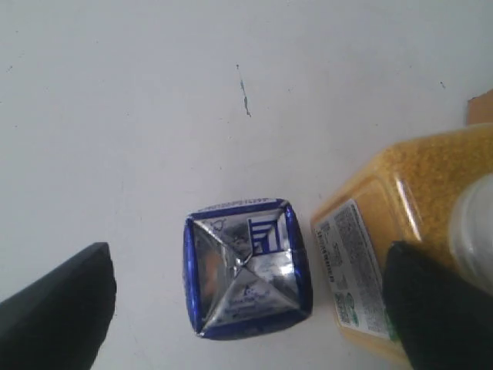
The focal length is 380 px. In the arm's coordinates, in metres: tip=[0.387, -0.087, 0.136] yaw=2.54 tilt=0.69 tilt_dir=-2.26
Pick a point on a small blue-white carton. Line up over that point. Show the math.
Small blue-white carton: at (246, 266)
Spot straight below the gripper: (244, 274)
Gap right in the image: about 0.001 m
Gap up in the image: about 0.003 m
Image right, in the arm's axes = (cos(yaw), sin(yaw)) = (cos(2.54), sin(2.54)) = (-0.824, 0.566)
Image up, in the arm's axes = (-sin(yaw), cos(yaw)) = (-0.566, -0.824)
Move = gap right * image right + gap up * image up = 0.001 * (-0.824, 0.566) + 0.003 * (-0.566, -0.824) = (-0.003, -0.002) m
Target = tip + move = (0.387, -0.087) + (-0.003, -0.002) = (0.384, -0.089) m
Distance to move = sqrt((-0.003)^2 + (-0.002)^2) = 0.004 m
Lined up already (within 0.02 m)? 0.004 < 0.02, so yes
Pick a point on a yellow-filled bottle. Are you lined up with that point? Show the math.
Yellow-filled bottle: at (385, 232)
Spot straight below the gripper: (244, 274)
Gap right in the image: about 0.045 m
Gap up in the image: about 0.013 m
Image right, in the arm's axes = (cos(yaw), sin(yaw)) = (cos(2.54), sin(2.54)) = (-0.824, 0.566)
Image up, in the arm's axes = (-sin(yaw), cos(yaw)) = (-0.566, -0.824)
Move = gap right * image right + gap up * image up = 0.045 * (-0.824, 0.566) + 0.013 * (-0.566, -0.824) = (-0.044, 0.015) m
Target = tip + move = (0.387, -0.087) + (-0.044, 0.015) = (0.343, -0.072) m
Distance to move = sqrt((-0.044)^2 + 0.015^2) = 0.046 m
Lined up (within 0.02 m)? 0.046 >= 0.02, so no
